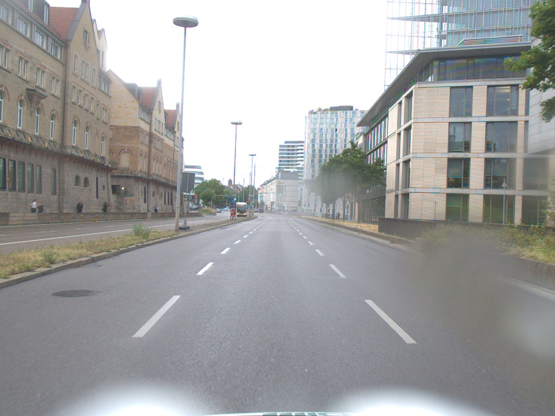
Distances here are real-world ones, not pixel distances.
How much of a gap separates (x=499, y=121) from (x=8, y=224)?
157 ft

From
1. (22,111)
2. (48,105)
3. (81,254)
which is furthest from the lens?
(48,105)

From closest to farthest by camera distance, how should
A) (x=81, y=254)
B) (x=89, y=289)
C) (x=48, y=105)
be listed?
(x=89, y=289), (x=81, y=254), (x=48, y=105)

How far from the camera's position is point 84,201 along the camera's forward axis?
5824cm

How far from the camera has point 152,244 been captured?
22497 mm

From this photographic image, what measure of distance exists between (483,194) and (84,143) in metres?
42.3

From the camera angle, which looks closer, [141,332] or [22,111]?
[141,332]

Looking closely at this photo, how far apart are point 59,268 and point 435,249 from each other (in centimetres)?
1155

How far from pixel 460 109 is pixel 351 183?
14.2 meters

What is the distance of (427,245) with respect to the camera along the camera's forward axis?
19287 mm

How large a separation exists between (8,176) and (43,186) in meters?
6.32

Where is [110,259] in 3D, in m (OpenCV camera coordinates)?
(-4.87, 1.42, 16.37)

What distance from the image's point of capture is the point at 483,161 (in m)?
59.0

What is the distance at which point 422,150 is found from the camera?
61253 mm

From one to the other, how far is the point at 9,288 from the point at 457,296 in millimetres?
8070

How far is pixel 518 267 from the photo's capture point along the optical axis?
39.7 ft

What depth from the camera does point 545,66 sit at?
15513 millimetres

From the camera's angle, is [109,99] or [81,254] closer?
[81,254]

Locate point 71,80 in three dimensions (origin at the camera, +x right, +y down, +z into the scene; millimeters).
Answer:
(-19977, -11813, 54355)

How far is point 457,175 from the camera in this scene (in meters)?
60.6

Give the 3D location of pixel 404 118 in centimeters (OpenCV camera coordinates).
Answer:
(1509, -1017, 6642)

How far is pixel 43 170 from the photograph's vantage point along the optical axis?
1955 inches

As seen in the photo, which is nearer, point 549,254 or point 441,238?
point 549,254
